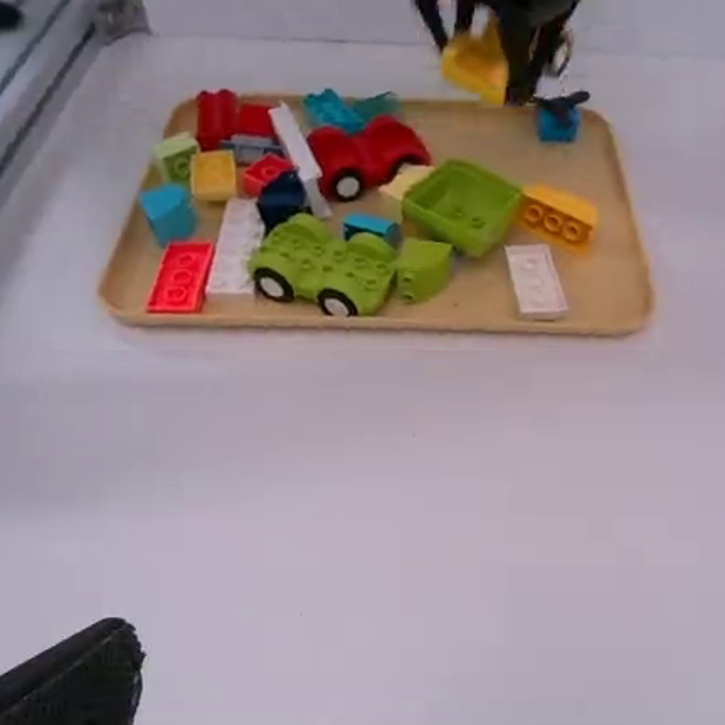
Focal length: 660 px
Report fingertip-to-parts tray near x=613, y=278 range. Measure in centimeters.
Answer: about 42.2 centimetres
